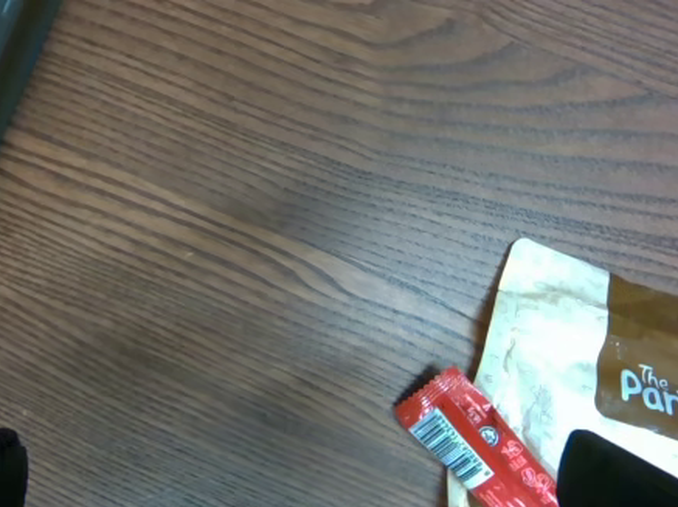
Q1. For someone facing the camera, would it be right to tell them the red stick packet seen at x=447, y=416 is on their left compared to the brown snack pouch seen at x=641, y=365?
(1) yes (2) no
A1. 2

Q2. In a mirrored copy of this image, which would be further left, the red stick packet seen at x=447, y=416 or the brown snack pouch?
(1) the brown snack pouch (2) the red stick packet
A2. 1

